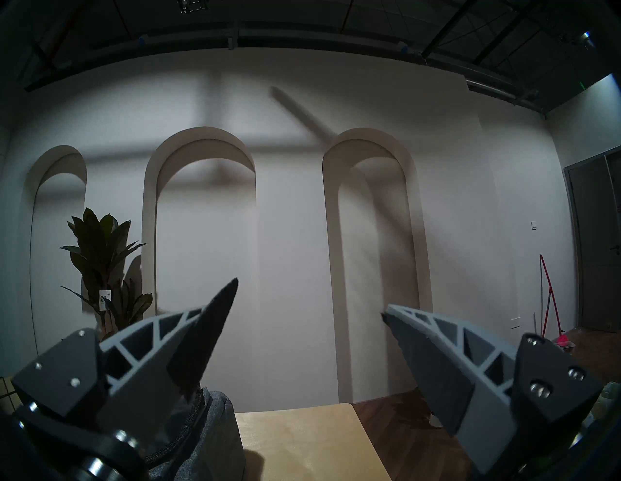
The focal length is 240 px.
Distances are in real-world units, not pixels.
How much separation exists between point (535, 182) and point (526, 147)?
1.489ft

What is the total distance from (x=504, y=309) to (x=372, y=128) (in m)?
1.917

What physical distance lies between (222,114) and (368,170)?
125.3 cm

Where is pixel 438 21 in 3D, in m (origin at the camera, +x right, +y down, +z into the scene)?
(2.174, -3.605, 3.050)

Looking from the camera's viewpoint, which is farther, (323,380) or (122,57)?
(122,57)

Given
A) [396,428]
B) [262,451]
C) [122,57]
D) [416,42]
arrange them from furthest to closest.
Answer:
1. [416,42]
2. [122,57]
3. [396,428]
4. [262,451]

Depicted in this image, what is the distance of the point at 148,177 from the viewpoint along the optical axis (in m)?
1.604

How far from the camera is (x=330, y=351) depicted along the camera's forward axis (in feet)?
5.189

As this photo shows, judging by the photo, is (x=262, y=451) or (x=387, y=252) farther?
(x=387, y=252)

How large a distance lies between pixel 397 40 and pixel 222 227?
4.342 meters

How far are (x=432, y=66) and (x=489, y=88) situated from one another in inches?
33.74

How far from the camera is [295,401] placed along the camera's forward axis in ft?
4.948

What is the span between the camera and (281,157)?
1.710 metres

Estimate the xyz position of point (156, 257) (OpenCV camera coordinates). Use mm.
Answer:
(-1126, 138, 1678)

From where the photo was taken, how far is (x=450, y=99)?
202.6cm

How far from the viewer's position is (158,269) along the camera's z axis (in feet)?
5.479

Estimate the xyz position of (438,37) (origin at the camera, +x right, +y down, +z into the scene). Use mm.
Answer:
(1058, -1628, 1555)

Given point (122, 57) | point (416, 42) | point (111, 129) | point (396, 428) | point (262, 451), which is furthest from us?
point (416, 42)

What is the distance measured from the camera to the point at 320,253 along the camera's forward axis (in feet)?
5.433

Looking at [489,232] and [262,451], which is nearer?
[262,451]

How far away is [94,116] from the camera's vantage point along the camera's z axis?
1.548 m

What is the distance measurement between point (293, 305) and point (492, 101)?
10.526 ft

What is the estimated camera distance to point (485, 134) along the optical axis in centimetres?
225.5
